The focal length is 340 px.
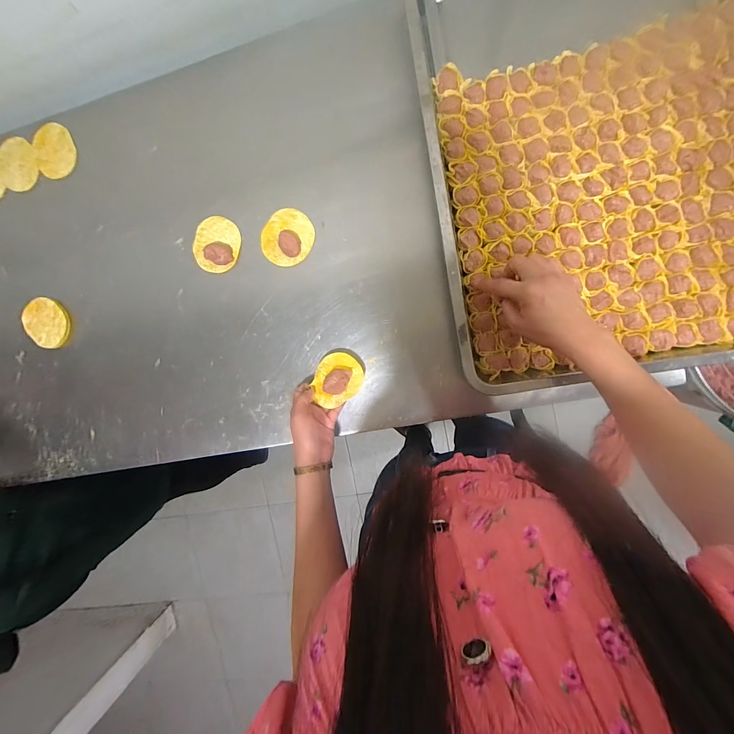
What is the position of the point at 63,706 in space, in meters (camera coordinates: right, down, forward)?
(-1.012, 1.131, 1.121)

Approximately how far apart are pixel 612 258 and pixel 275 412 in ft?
1.696

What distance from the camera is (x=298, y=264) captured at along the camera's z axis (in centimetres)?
51.4

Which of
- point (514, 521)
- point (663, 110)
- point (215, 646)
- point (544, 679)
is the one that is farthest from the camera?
point (215, 646)

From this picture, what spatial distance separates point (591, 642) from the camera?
0.513 feet

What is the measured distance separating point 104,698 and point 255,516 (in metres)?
0.755

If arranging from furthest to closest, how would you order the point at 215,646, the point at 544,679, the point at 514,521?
1. the point at 215,646
2. the point at 514,521
3. the point at 544,679

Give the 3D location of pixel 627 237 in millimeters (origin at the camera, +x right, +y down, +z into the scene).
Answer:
(325, -161, 419)

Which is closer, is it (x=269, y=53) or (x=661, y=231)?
(x=661, y=231)

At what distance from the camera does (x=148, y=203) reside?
53.3 cm

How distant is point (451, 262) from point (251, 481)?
1566 mm

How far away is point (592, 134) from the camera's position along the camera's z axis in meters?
0.415

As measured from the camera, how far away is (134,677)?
132.0 centimetres

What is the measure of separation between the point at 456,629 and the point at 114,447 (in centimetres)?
64.0

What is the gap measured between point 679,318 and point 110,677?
1.992 meters

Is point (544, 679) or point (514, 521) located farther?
point (514, 521)

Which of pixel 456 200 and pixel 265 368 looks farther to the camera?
pixel 265 368

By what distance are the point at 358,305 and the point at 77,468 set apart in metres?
0.592

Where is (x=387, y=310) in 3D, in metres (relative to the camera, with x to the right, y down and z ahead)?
(0.031, -0.084, 0.502)

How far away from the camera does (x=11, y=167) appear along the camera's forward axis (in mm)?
557

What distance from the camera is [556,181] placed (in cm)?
42.7

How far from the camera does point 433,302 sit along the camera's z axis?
0.495m

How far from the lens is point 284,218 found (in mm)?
513
